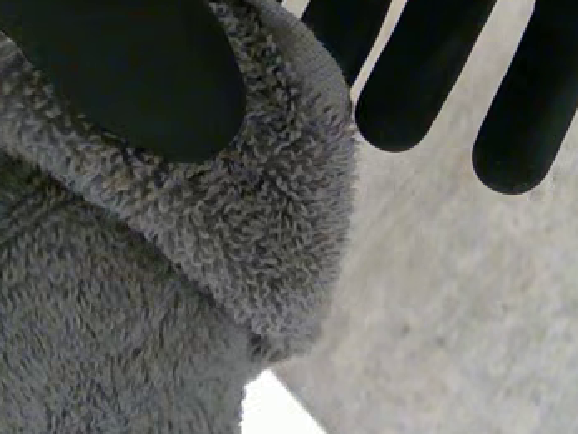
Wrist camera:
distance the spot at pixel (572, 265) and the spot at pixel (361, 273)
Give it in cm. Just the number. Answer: 22.7
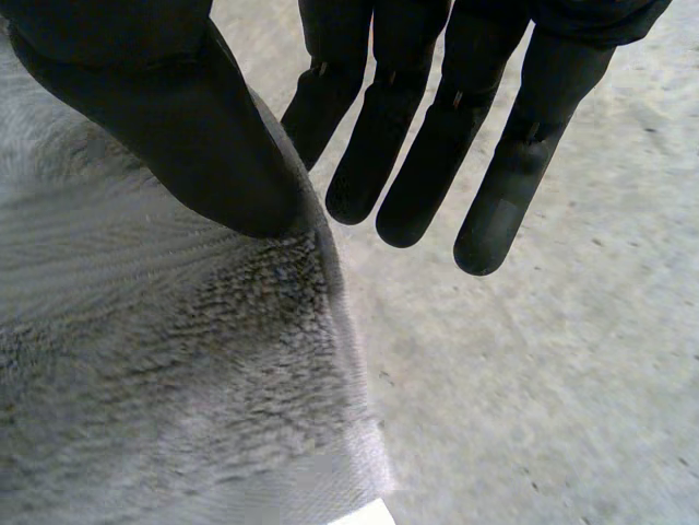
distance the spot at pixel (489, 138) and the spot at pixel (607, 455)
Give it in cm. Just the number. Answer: 43.5
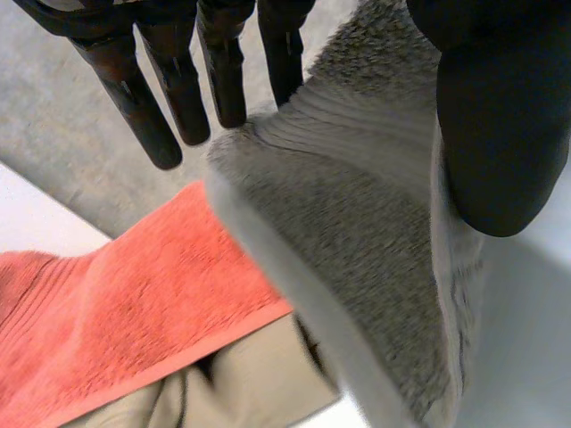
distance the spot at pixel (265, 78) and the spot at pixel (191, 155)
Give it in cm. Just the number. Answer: 17.4
